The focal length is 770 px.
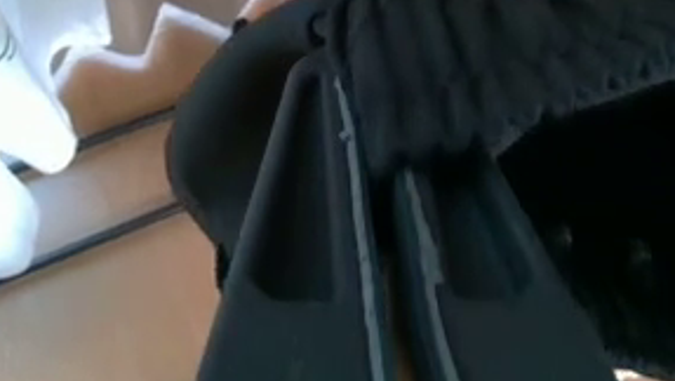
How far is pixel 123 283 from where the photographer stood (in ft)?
4.15

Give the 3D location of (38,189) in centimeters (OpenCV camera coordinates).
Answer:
(-49.9, -0.3, 127.5)

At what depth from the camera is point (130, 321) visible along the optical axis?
1.25m

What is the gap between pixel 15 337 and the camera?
1.21 m

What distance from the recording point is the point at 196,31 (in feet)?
4.61

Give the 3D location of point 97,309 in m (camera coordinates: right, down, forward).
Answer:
(-0.384, 0.188, 1.247)

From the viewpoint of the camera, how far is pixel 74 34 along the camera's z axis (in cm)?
99.4

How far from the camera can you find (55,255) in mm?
1238

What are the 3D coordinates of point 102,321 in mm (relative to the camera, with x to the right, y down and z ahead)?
(-375, 206, 1242)

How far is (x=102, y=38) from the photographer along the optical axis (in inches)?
40.90

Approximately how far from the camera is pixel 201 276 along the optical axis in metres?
1.29

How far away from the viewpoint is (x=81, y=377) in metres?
1.21
